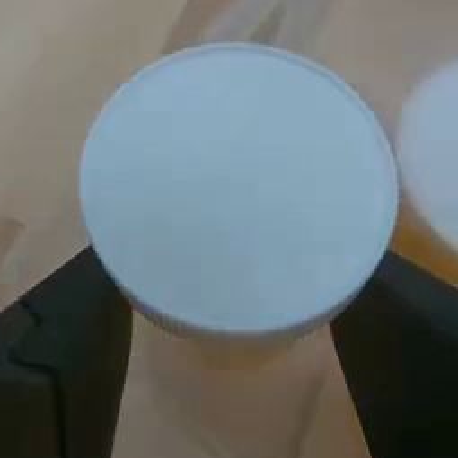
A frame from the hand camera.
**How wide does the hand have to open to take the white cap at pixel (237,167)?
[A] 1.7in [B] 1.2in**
A

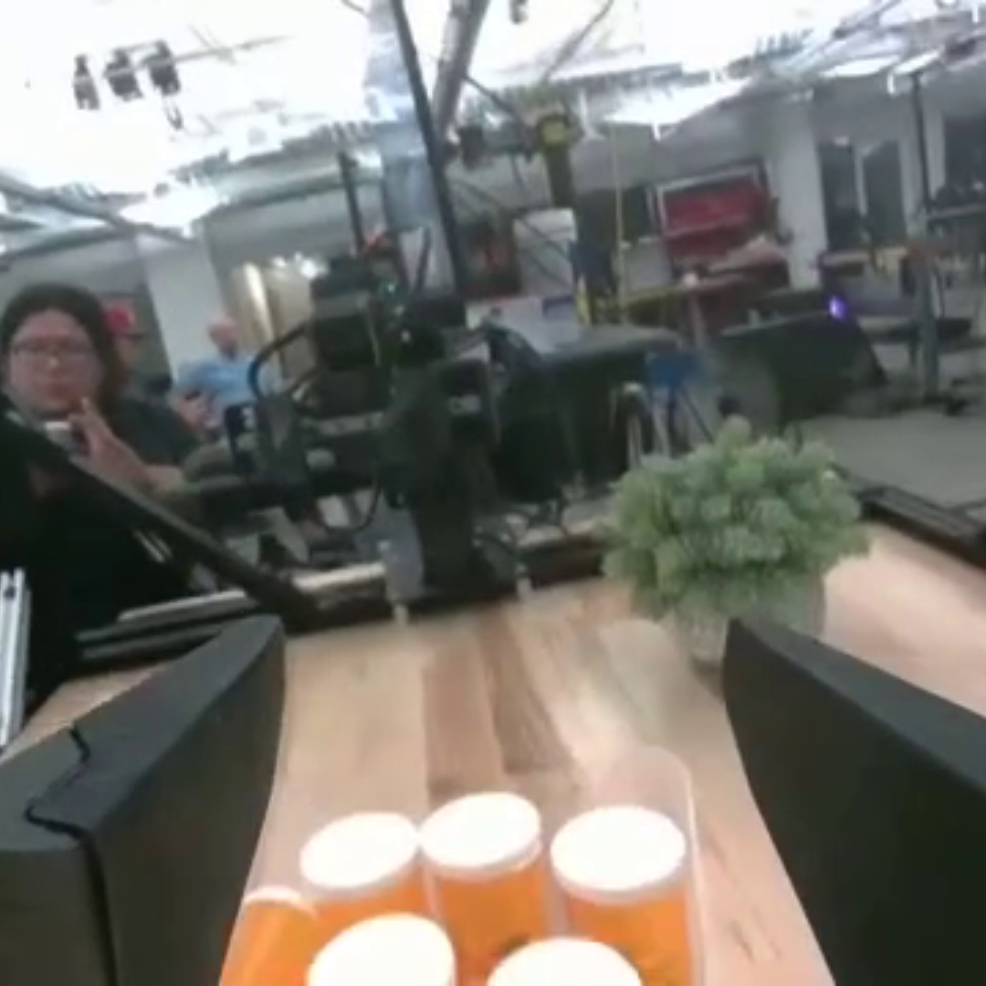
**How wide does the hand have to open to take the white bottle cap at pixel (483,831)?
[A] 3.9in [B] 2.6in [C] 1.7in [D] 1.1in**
C

